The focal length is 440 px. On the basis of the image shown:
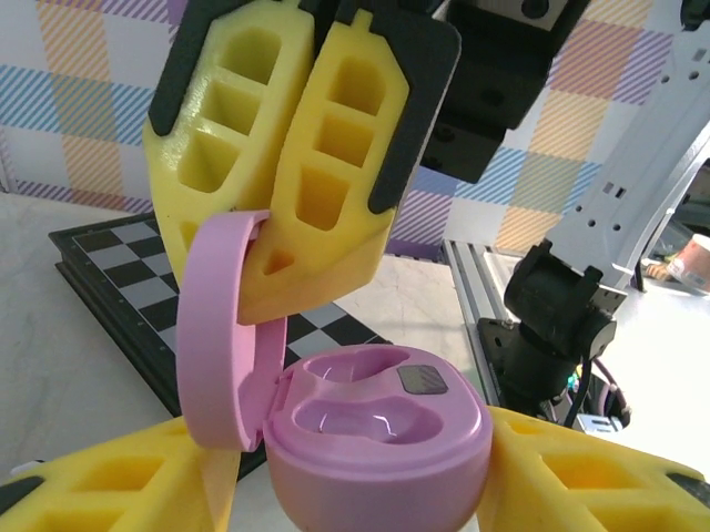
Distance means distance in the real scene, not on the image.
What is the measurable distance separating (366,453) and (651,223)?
357mm

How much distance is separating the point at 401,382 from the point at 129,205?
0.746 meters

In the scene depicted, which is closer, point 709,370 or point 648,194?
point 648,194

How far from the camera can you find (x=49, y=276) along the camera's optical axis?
0.482 meters

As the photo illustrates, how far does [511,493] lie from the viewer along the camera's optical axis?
0.069m

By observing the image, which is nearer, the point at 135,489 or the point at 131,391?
the point at 135,489

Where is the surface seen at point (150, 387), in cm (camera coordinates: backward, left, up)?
(-37.5, 17.2, -10.4)

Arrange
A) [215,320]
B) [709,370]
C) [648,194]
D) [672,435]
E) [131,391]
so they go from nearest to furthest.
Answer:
[215,320]
[648,194]
[131,391]
[672,435]
[709,370]

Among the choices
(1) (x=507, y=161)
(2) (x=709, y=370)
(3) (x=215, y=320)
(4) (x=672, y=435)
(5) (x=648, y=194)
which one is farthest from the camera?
(1) (x=507, y=161)

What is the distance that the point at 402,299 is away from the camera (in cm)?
55.0

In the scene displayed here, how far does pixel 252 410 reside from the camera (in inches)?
3.04

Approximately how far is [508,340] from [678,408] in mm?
184

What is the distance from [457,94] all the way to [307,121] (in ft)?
0.198

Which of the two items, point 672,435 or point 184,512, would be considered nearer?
point 184,512

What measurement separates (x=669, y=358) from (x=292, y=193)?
2.028 feet

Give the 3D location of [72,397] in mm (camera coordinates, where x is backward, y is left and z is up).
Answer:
(-355, 228, -107)

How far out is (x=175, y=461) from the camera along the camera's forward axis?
6.8 cm

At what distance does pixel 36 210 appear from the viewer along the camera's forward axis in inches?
23.70

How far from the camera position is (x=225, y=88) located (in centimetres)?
8.5

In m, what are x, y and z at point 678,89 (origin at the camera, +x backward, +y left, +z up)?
(-0.314, -0.240, 0.130)

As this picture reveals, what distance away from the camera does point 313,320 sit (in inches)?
16.63

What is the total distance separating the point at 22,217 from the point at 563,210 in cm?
78.4

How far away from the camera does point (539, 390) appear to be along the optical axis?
0.409 meters
